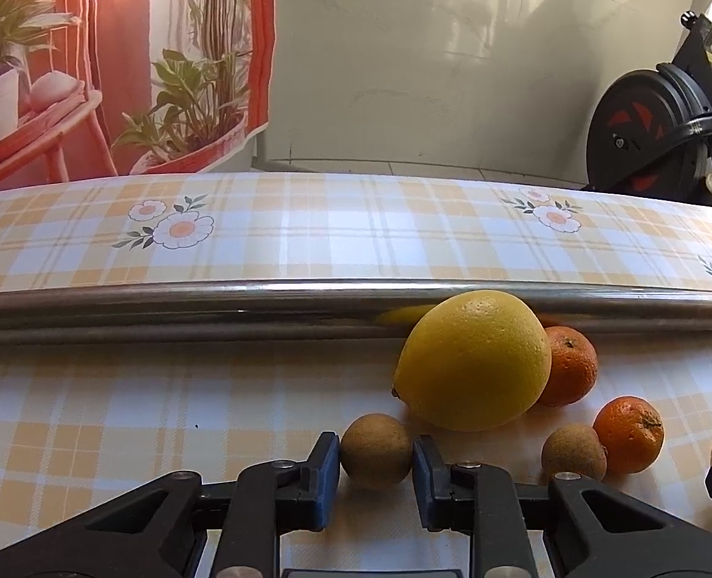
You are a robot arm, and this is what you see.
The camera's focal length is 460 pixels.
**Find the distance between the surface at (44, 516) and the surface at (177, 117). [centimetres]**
about 79.6 centimetres

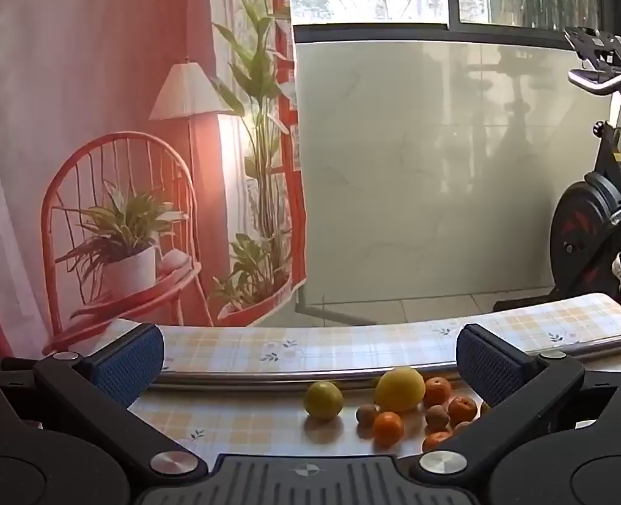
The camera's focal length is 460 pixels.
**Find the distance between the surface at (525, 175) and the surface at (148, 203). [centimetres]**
about 138.3 centimetres

